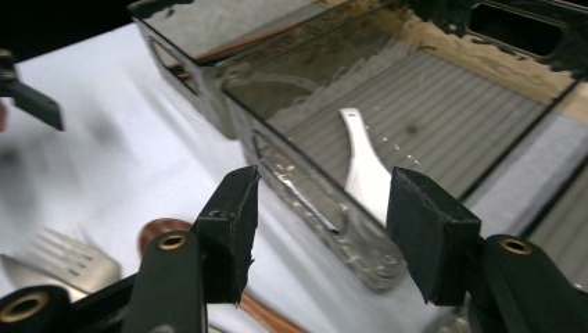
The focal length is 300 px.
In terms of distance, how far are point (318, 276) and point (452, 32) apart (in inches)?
11.23

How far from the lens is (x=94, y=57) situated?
39.1 cm

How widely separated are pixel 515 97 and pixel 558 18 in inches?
2.64

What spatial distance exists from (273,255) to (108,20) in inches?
20.50

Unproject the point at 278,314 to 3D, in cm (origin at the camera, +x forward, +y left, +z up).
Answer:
(17.6, 0.9, -8.6)

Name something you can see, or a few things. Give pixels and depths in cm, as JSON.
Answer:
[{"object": "white spoon", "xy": [364, 172], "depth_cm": 22.0}]

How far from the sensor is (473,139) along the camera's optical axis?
25.2 cm

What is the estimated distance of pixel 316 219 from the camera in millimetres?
192

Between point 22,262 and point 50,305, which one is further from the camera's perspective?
point 22,262

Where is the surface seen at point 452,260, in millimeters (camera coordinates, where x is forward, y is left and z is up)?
(69, -37, -22)

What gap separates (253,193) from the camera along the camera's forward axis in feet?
0.276

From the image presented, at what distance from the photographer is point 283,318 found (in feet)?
0.572

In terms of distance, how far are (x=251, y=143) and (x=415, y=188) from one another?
142mm

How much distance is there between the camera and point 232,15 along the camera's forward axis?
364 millimetres

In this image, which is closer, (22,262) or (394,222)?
(394,222)

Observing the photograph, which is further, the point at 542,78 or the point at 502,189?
the point at 542,78

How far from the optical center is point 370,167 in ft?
0.731

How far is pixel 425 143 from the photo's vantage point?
0.253 m
